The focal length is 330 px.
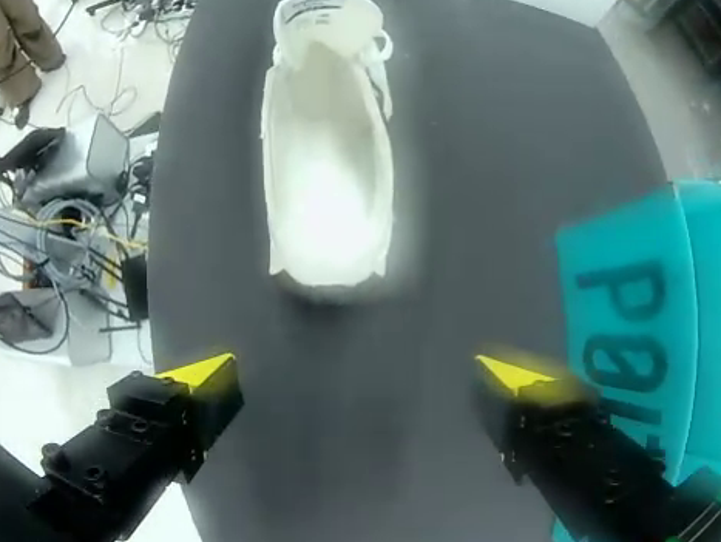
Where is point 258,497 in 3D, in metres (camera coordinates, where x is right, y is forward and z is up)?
(-0.092, 0.237, -0.212)

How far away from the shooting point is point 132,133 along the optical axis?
959mm

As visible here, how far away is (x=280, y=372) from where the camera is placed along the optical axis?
0.253m

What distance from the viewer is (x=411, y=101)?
294mm

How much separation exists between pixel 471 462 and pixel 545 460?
254 mm

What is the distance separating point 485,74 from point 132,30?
73.36 inches

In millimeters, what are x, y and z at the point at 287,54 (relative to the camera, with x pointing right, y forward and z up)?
(-42, 155, 124)

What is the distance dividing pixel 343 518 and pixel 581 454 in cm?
28.0

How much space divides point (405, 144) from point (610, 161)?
293mm

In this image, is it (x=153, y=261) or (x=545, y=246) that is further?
(x=545, y=246)

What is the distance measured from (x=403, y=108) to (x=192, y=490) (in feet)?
1.410

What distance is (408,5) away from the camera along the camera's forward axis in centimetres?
31.5

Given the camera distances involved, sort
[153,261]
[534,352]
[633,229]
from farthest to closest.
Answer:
[534,352]
[153,261]
[633,229]

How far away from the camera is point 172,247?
0.255m

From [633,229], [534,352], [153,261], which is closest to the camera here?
[633,229]

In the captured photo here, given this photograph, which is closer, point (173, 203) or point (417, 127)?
point (173, 203)

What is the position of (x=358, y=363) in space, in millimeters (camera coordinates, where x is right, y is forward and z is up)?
(-1, 260, -76)

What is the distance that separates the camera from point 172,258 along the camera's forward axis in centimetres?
25.4

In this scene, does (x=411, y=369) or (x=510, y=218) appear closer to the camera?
(x=411, y=369)

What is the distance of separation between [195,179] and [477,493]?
0.408 metres

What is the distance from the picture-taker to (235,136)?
27.2 centimetres

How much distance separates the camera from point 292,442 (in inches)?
9.75

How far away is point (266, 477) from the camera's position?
24.1 centimetres
